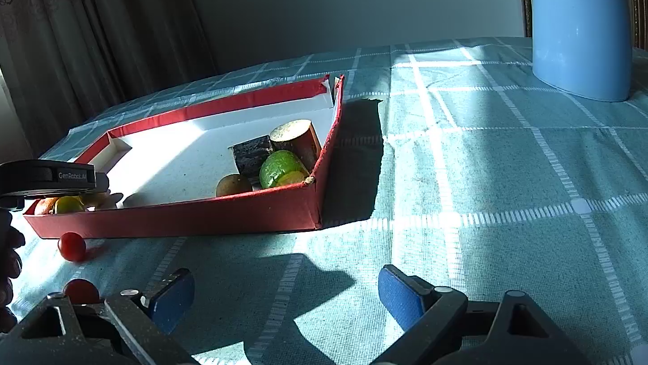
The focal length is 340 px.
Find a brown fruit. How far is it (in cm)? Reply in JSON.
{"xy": [231, 184], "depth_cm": 23.1}
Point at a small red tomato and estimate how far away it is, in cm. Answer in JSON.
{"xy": [72, 247], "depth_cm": 23.6}
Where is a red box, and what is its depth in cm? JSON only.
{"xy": [293, 206], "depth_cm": 19.7}
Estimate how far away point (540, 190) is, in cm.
17.1
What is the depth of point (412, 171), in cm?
22.5
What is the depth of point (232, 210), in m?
0.205
